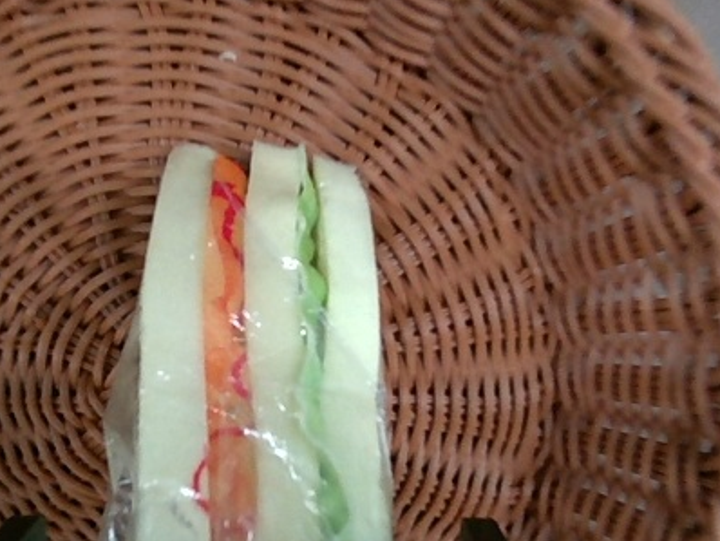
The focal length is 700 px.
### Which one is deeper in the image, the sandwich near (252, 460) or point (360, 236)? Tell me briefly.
Farther: point (360, 236)

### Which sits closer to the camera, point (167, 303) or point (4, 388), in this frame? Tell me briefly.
It's point (167, 303).

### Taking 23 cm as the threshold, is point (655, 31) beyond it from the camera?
No.

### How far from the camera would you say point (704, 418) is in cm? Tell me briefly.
16.8 cm or so.

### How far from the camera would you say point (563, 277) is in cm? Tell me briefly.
Approximately 19.6 cm.

